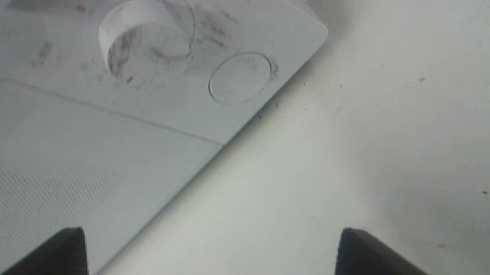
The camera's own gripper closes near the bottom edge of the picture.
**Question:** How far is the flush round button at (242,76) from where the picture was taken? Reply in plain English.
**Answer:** I'd estimate 9.1 inches.

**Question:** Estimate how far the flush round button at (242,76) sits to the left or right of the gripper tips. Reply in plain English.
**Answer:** Should be 0.8 inches right.

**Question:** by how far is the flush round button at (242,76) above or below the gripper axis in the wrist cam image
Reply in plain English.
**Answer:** Just 1.0 inches up.

